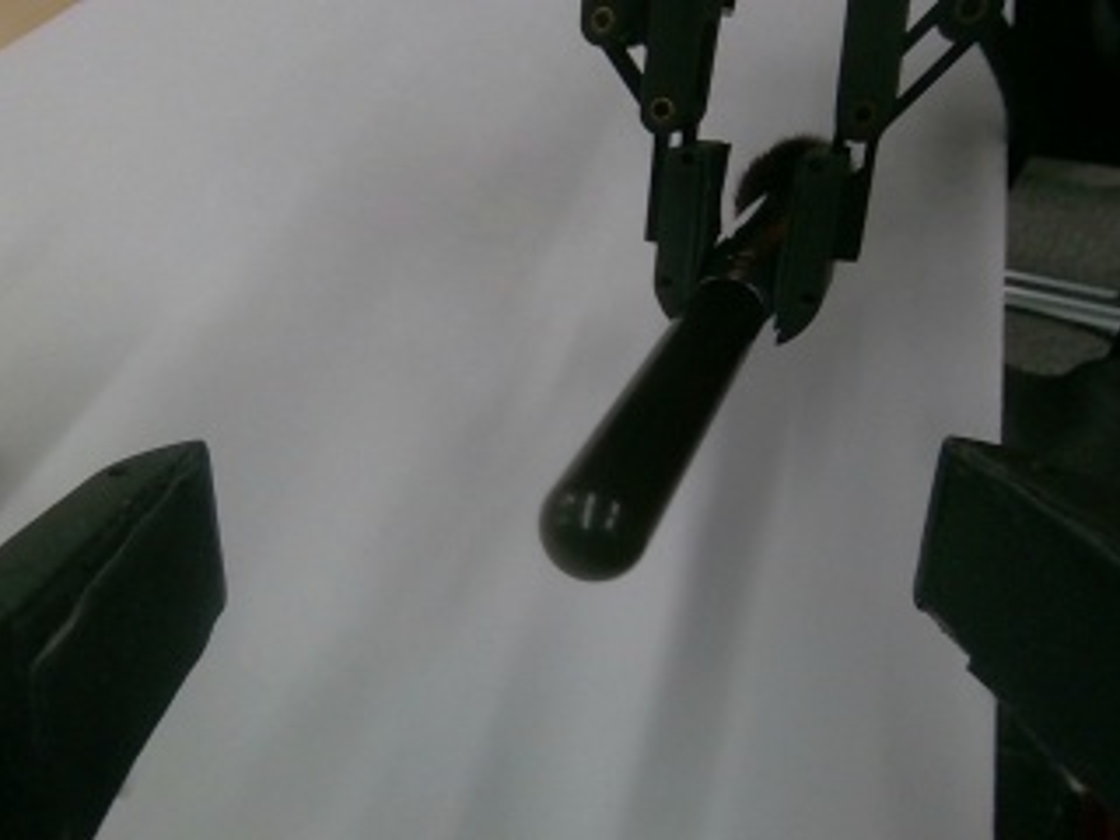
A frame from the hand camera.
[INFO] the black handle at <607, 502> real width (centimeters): 1.4
